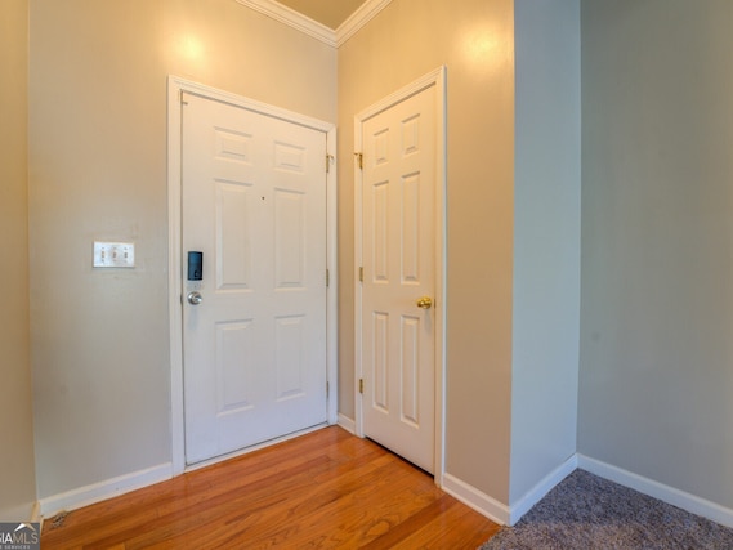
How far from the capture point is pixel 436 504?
1.59 m

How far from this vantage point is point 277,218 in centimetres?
213

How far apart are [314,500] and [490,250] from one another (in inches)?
57.4

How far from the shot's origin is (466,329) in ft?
5.24

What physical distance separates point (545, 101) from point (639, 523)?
1.95 metres

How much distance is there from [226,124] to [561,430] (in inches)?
99.5

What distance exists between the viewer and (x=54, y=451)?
1517 millimetres

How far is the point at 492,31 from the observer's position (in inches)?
58.2

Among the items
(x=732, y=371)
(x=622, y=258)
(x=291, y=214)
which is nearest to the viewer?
(x=732, y=371)

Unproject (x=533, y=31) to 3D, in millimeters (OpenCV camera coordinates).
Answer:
(774, -1124, 1529)

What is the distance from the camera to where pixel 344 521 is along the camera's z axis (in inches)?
58.4

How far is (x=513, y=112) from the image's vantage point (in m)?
1.41

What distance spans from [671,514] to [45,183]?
3.17 meters

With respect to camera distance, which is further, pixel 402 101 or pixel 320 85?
pixel 320 85

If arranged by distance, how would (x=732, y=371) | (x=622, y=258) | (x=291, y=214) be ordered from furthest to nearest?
(x=291, y=214), (x=622, y=258), (x=732, y=371)

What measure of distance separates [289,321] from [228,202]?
2.70ft

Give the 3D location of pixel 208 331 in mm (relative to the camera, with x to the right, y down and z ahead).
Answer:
(-896, 321, 1897)

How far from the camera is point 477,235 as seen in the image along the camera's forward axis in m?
1.54

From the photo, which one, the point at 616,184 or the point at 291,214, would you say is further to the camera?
the point at 291,214

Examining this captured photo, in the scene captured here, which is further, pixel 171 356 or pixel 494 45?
pixel 171 356

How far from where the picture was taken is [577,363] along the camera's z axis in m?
1.88

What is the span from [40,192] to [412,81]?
6.11 ft

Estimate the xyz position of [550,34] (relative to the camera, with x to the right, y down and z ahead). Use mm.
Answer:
(912, -1192, 1638)
